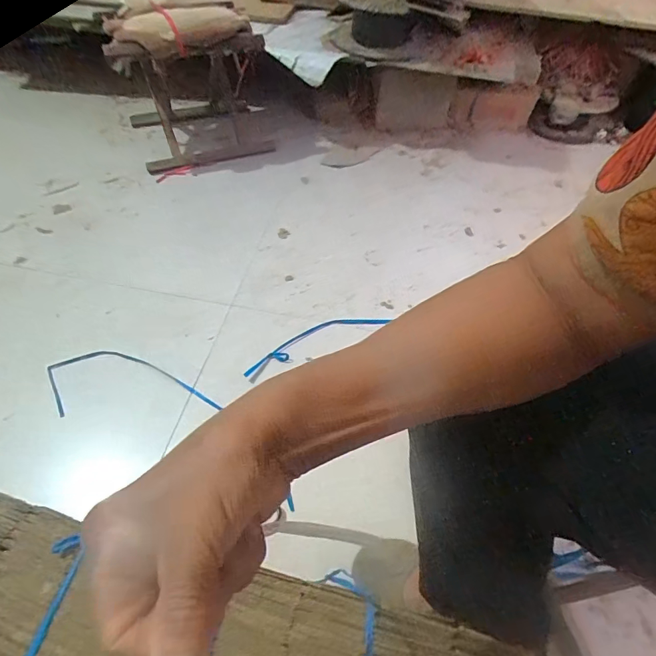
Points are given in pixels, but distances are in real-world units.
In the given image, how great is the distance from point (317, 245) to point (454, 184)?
475 mm

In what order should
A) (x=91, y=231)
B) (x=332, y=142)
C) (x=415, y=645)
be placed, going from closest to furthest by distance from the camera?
1. (x=415, y=645)
2. (x=91, y=231)
3. (x=332, y=142)

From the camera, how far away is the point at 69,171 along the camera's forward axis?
1.02 metres

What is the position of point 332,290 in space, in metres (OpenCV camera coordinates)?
(0.009, -0.078, 0.865)

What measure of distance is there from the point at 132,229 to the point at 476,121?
1070 millimetres

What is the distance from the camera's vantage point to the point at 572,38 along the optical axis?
45.81 inches

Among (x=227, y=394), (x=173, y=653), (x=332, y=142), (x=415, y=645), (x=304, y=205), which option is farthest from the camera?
(x=332, y=142)

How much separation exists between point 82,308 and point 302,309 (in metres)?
0.43

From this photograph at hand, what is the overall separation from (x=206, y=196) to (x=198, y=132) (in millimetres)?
280

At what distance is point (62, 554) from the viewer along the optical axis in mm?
449

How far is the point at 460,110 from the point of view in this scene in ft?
4.21

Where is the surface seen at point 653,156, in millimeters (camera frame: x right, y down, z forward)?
(142, -74, 180)

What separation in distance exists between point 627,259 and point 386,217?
2.825 feet

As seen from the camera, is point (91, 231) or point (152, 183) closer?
point (91, 231)

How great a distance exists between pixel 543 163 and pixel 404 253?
62.0cm

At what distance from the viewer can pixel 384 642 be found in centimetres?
41.8

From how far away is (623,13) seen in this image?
117.4 centimetres

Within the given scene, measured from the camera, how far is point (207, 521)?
0.17 m

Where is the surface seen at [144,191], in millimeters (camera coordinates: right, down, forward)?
(-469, -348, 1061)

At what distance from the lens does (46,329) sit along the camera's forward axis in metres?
0.77

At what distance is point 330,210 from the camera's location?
1.04m

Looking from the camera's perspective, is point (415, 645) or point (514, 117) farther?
point (514, 117)

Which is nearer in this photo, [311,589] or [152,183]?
[311,589]
